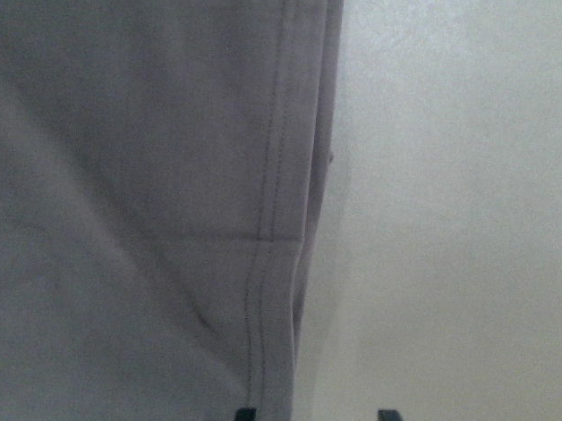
What is the Euclidean distance between the point at column 537, row 312 and the point at column 379, row 401? In cm, please.
Roughly 8.6 centimetres.
Between the point at column 229, row 53 and the point at column 534, row 336, how far is it? In cm, please.
Roughly 19.6 centimetres.
What's the range from the camera to the point at column 228, row 203? In cm, please.
Roughly 18.7 centimetres.
